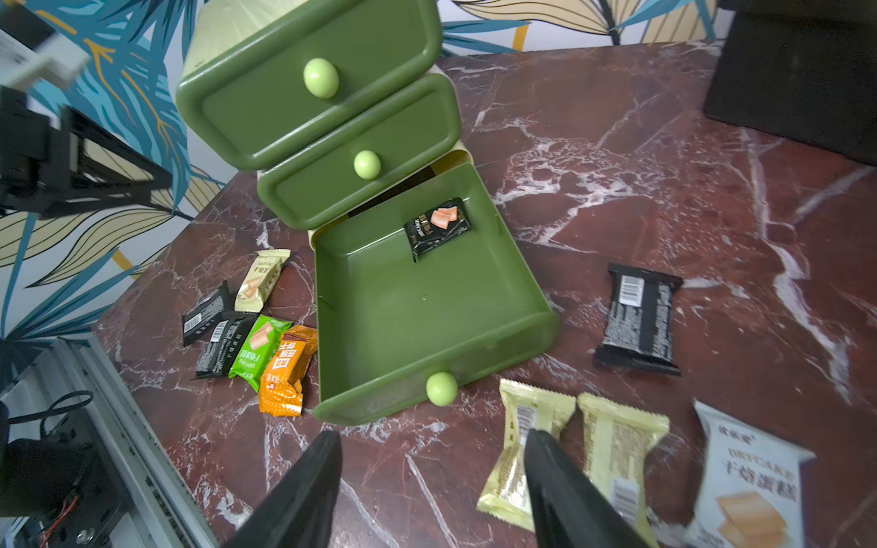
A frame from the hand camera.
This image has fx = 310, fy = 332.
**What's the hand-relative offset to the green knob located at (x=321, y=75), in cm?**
left: 8.0 cm; up: 10.6 cm; forward: 18.8 cm

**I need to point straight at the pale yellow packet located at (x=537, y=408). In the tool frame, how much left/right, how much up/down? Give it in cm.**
right: 7.7 cm; down: 9.8 cm

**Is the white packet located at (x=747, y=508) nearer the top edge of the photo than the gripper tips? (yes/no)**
no

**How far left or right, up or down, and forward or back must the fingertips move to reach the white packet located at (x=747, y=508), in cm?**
right: 17.7 cm; down: 10.1 cm; forward: 3.7 cm

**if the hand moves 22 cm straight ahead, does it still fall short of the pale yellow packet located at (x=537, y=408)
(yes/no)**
no

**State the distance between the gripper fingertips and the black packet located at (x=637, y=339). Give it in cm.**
20.9 cm

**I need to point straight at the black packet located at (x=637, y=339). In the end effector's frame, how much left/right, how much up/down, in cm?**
right: 15.5 cm; down: 6.0 cm

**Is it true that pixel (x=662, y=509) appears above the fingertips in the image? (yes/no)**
no

